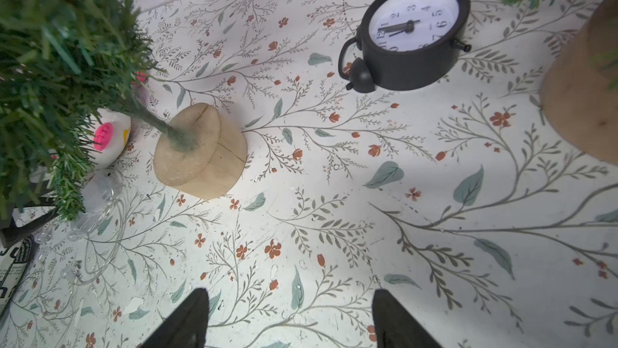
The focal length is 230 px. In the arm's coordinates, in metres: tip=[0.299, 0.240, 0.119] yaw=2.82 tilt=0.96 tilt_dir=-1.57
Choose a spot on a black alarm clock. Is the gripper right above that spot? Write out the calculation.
Black alarm clock: pixel (412, 27)
Spot straight below the gripper: (346, 295)
Error right in the picture ≈ 0.085 m
Error up in the picture ≈ 0.206 m
Picture right, in the arm's axes = (cos(yaw), sin(yaw)) = (cos(2.82), sin(2.82)) = (-0.949, 0.316)
Picture up, in the arm's axes = (-sin(yaw), cos(yaw)) = (-0.316, -0.949)
Move = error right * picture right + error up * picture up = 0.085 * (-0.949, 0.316) + 0.206 * (-0.316, -0.949) = (-0.146, -0.169) m
Goal = tip + move = (0.299, 0.240) + (-0.146, -0.169) = (0.153, 0.071) m
Length of the move = sqrt((-0.146)^2 + (-0.169)^2) = 0.223 m
Lined up (within 0.02 m)? 0.223 >= 0.02, so no
